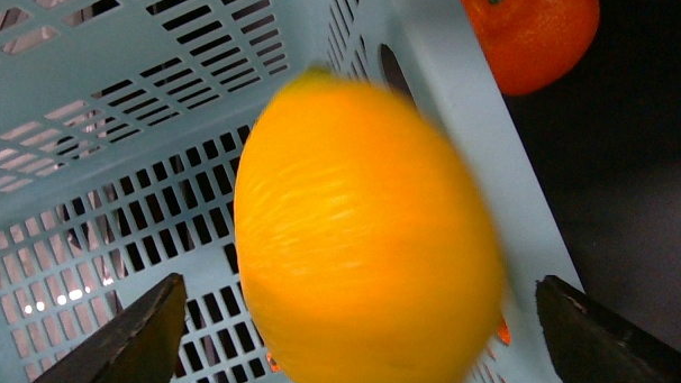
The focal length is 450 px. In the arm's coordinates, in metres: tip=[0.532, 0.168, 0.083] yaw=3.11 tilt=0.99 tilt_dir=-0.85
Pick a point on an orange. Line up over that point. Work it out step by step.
Orange: pixel (529, 0)
Spot straight below the gripper: (356, 292)
Offset right in the picture ≈ -0.029 m (measured in the arm's xy plane; from this camera angle, the point appears right of the landing spot)
Offset up in the picture ≈ 0.165 m
Picture right, in the arm's axes = (cos(yaw), sin(yaw)) = (cos(3.11), sin(3.11)) = (-1.000, 0.032)
Picture up, in the arm's axes = (-sin(yaw), cos(yaw)) = (-0.032, -1.000)
Move = offset right × picture right + offset up × picture up = -0.029 × (-1.000, 0.032) + 0.165 × (-0.032, -1.000) = (0.024, -0.166) m
New position = tip + move = (0.532, 0.168) + (0.024, -0.166) = (0.556, 0.002) m
Distance to move = √(0.024² + (-0.166)²) = 0.168 m
Lined up already (within 0.02 m)? 0.168 ≥ 0.02, so no
